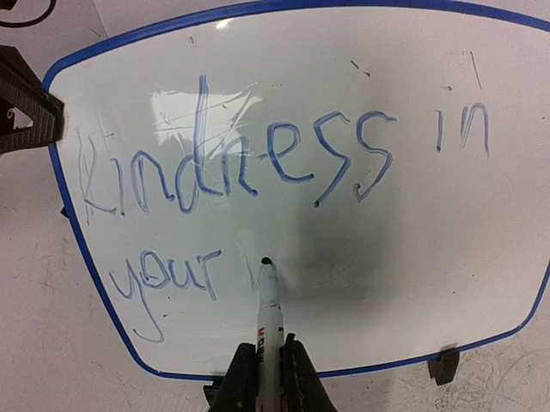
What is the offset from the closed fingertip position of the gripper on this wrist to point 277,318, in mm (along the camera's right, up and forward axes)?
(1, 9, 13)

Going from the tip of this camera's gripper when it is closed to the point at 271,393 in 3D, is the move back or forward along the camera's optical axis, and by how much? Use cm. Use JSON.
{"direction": "back", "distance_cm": 2.1}

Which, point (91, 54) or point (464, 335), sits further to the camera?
point (464, 335)

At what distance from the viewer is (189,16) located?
10.2cm

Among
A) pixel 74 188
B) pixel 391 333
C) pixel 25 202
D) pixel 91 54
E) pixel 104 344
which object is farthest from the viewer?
pixel 25 202

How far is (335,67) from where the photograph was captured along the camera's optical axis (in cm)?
10.8

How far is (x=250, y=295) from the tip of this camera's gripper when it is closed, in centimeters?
5.7

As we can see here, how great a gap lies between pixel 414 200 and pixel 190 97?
0.110m

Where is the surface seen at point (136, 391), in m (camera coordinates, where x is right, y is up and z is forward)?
(-0.108, -0.152, 0.193)

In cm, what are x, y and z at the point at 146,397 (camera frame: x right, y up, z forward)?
(-9.8, -15.4, 19.1)

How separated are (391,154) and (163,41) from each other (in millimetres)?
109

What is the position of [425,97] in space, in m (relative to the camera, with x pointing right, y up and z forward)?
(0.068, 0.047, 0.109)

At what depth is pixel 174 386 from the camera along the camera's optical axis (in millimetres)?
196

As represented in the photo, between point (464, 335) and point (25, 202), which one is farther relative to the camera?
point (25, 202)

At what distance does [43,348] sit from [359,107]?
1.113ft

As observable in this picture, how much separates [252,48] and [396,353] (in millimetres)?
191

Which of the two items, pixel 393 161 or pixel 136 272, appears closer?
pixel 393 161

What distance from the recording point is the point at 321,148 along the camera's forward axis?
121 mm

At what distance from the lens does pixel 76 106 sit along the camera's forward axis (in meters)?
0.117

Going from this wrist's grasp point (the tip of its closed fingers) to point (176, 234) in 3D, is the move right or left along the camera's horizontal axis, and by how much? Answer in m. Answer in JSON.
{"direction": "left", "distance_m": 0.047}

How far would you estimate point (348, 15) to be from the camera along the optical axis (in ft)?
0.325

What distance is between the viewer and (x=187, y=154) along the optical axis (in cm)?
12.4

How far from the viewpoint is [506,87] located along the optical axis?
4.06 inches

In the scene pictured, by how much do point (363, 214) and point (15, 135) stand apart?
0.588ft

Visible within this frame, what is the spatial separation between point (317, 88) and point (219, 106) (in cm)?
4.1

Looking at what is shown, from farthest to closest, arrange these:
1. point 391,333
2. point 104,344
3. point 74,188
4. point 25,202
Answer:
point 25,202 → point 104,344 → point 391,333 → point 74,188

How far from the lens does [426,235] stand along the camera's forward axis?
133mm
